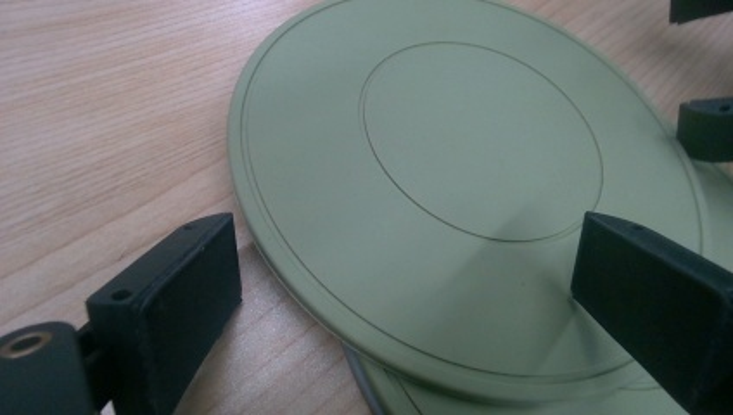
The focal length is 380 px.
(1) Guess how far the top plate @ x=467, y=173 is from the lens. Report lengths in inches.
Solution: 4.2
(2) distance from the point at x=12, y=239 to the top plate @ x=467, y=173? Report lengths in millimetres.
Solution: 119
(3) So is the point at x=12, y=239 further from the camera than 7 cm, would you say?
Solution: Yes
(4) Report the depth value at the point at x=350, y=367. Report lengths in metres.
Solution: 0.095
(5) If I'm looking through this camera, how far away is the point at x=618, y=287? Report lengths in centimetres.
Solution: 7.7
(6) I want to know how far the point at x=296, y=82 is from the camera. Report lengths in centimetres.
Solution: 11.1
